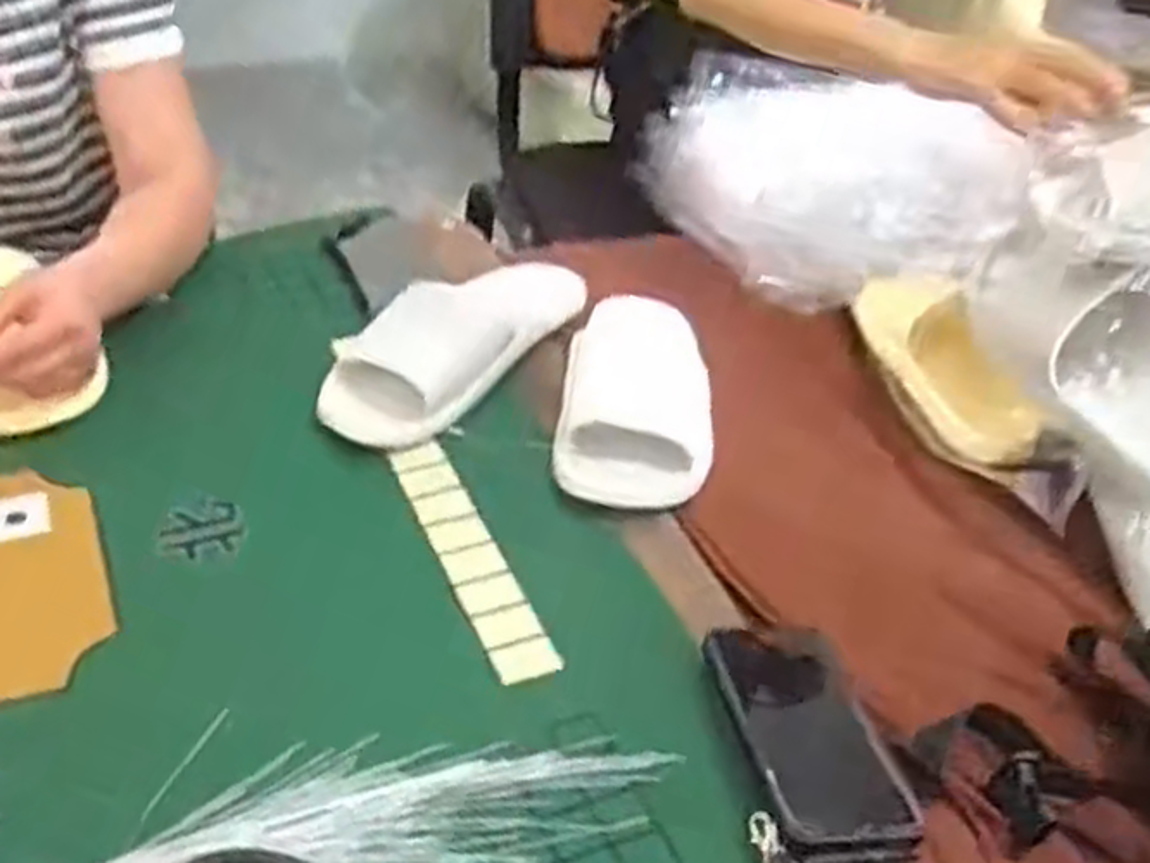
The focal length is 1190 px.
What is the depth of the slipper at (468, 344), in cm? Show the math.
Opposite edges: (335, 433), (554, 264)
Real size across the view ≈ 21.4 cm
Apparent size = √((554 - 335)² + (433 - 264)²) = 277 px
Distance = focal length × real size / apparent size = 1190 × 21.4 / 277 = 91.9 cm
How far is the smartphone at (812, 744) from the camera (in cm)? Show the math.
Opposite edges: (750, 630), (851, 860)
Real size across the view ≈ 13.4 cm
Apparent size = √((851 - 750)² + (860 - 630)²) = 251 px
Distance = focal length × real size / apparent size = 1190 × 13.4 / 251 = 63.5 cm
